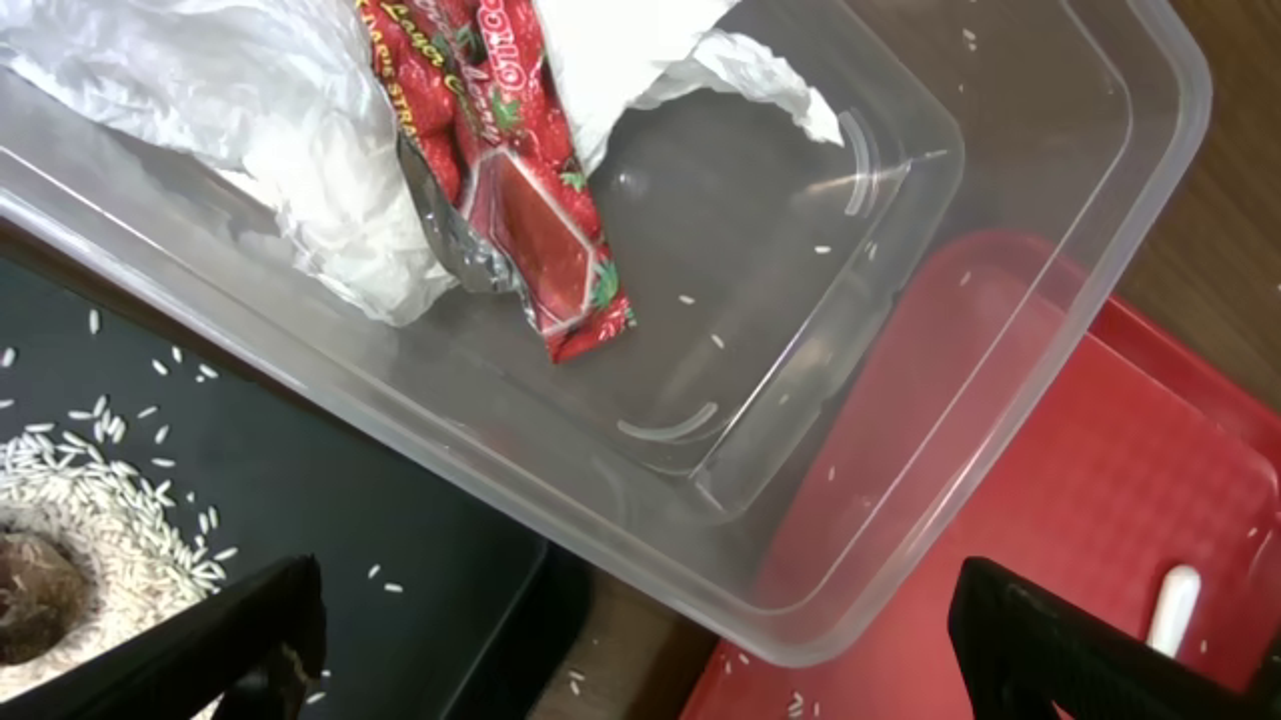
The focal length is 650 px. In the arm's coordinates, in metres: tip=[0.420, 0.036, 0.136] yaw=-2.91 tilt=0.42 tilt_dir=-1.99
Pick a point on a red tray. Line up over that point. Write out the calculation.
Red tray: at (1127, 491)
Going straight down, the gripper lands at: (535, 407)
Error right in the picture ≈ 0.291 m
Error up in the picture ≈ -0.056 m
Picture right, in the arm's axes = (cos(yaw), sin(yaw)) = (cos(-2.91), sin(-2.91)) = (-0.973, -0.230)
Picture up, in the arm's axes = (-sin(yaw), cos(yaw)) = (0.230, -0.973)
Move = error right × picture right + error up × picture up = 0.291 × (-0.973, -0.230) + (-0.056) × (0.230, -0.973) = (-0.296, -0.012) m
Target = tip + move = (0.420, 0.036) + (-0.296, -0.012) = (0.124, 0.024) m
Length of the move = √((-0.296)² + (-0.012)²) = 0.296 m
Already lined up (within 0.02 m)? 0.296 ≥ 0.02, so no
